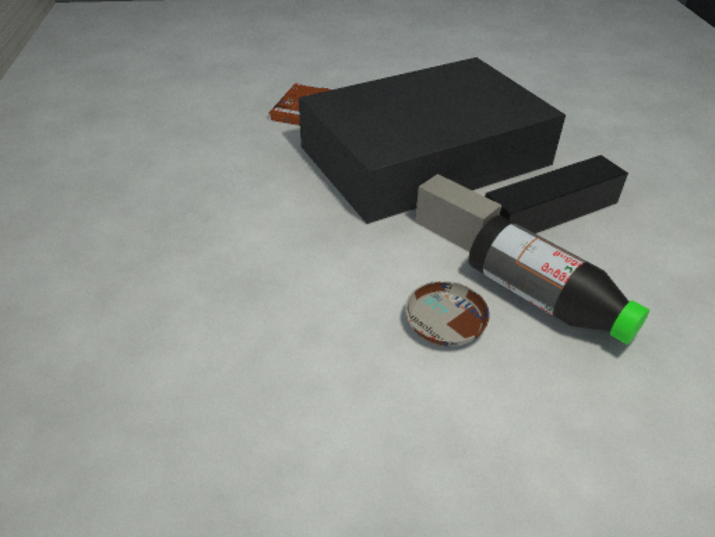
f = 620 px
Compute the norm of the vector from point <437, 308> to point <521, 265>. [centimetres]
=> 7.3
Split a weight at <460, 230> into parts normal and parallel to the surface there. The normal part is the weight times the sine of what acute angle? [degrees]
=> 0
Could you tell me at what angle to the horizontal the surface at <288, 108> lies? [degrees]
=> 1
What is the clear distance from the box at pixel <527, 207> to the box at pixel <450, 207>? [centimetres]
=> 0.4
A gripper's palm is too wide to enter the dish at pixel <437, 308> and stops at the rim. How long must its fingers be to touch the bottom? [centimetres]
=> 0.9
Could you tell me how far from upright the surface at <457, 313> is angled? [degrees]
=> 90
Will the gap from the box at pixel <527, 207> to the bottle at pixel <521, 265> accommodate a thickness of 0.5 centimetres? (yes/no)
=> yes
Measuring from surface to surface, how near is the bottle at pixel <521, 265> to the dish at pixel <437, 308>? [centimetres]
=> 2.0
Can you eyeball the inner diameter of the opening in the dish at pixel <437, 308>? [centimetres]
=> 6.1
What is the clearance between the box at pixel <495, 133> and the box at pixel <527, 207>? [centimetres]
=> 4.5
